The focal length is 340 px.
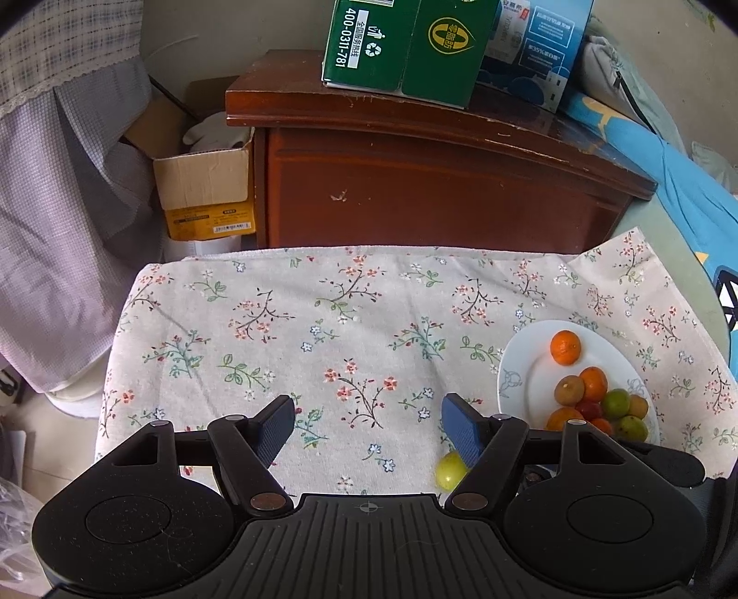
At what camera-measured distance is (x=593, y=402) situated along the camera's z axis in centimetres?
25.6

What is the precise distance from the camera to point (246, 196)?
403 millimetres

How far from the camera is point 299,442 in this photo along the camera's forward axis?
220mm

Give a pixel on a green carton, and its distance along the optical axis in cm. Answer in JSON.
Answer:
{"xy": [401, 46], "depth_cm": 18.6}

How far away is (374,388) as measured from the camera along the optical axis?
0.837ft

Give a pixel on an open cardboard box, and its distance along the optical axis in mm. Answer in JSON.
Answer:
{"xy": [202, 180], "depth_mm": 361}

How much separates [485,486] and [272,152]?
0.892 ft

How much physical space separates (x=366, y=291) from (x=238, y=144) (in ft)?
1.08

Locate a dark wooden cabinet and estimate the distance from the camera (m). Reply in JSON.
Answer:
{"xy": [428, 194], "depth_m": 0.304}

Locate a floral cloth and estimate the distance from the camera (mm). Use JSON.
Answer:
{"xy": [350, 332], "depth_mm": 286}

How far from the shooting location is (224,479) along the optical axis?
0.07m

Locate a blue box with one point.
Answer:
(535, 41)

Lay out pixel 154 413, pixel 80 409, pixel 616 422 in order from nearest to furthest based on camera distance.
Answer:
pixel 154 413 < pixel 616 422 < pixel 80 409

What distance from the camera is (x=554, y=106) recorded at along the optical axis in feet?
1.32

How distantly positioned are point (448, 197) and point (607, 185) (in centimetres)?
21.2

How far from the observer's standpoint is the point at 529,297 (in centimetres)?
34.0

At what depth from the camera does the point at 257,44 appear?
0.45 m

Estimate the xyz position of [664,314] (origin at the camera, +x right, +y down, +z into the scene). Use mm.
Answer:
(358, -5, 305)

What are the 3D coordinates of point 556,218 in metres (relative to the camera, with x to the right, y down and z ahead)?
(0.219, -0.118, 0.350)

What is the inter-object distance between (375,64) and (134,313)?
0.924 feet

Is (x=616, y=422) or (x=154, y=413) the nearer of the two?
(x=154, y=413)

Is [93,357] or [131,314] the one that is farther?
[93,357]
